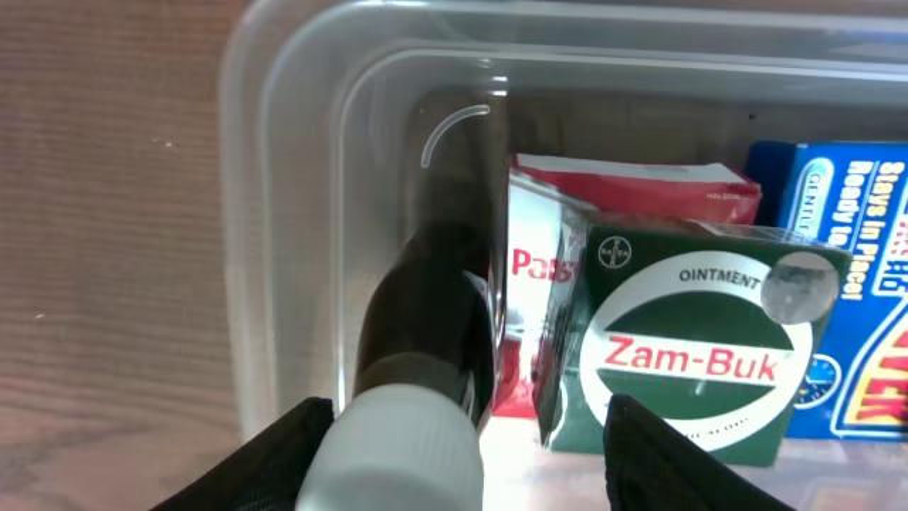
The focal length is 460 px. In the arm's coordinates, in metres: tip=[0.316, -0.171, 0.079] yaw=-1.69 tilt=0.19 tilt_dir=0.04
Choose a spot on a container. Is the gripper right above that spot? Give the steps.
Container: pixel (600, 83)
Spot straight below the gripper: (462, 283)
Offset right in the image: about 0.046 m
Offset up in the image: about 0.073 m
Image right, in the arm's axes = (cos(yaw), sin(yaw)) = (cos(-1.69), sin(-1.69)) = (-0.119, -0.993)
Image up, in the arm's axes = (-sin(yaw), cos(yaw)) = (0.993, -0.119)
Move = offset right * image right + offset up * image up = 0.046 * (-0.119, -0.993) + 0.073 * (0.993, -0.119) = (0.067, -0.054) m
Target = tip + move = (0.316, -0.171) + (0.067, -0.054) = (0.383, -0.225) m
Distance to move = sqrt(0.067^2 + (-0.054)^2) = 0.086 m
Lined up (within 0.02 m)? 0.086 >= 0.02, so no
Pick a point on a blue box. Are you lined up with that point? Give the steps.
Blue box: pixel (833, 183)
Spot straight below the gripper: (462, 283)
Offset right in the image: about 0.108 m
Offset up in the image: about 0.044 m
Image right, in the arm's axes = (cos(yaw), sin(yaw)) = (cos(-1.69), sin(-1.69)) = (-0.119, -0.993)
Image up, in the arm's axes = (-sin(yaw), cos(yaw)) = (0.993, -0.119)
Move = offset right * image right + offset up * image up = 0.108 * (-0.119, -0.993) + 0.044 * (0.993, -0.119) = (0.031, -0.112) m
Target = tip + move = (0.316, -0.171) + (0.031, -0.112) = (0.347, -0.283) m
Distance to move = sqrt(0.031^2 + (-0.112)^2) = 0.116 m
Lined up (within 0.02 m)? 0.116 >= 0.02, so no
